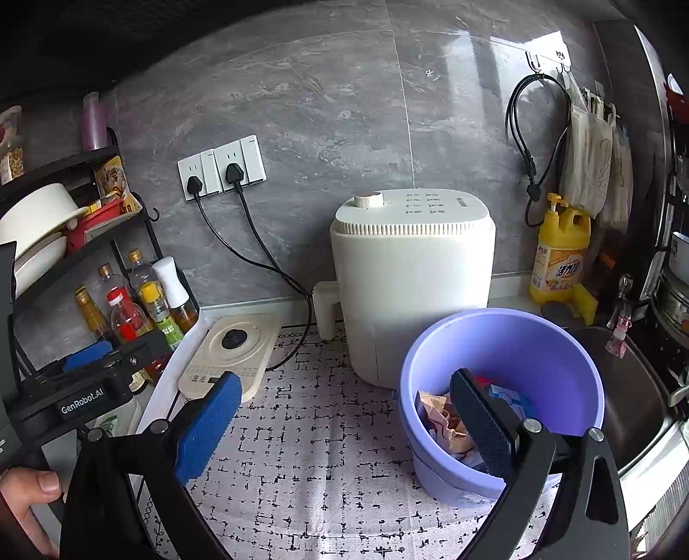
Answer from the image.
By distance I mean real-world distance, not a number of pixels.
The spot at pixel (278, 247) lies at a distance from the spot at pixel (131, 323) of about 332 millimetres.
The spot at pixel (403, 398) lies at a distance from the spot at pixel (347, 209) of about 236 millimetres.
The spot at pixel (520, 459) lies at a distance from the spot at pixel (272, 399) of about 404 millimetres.
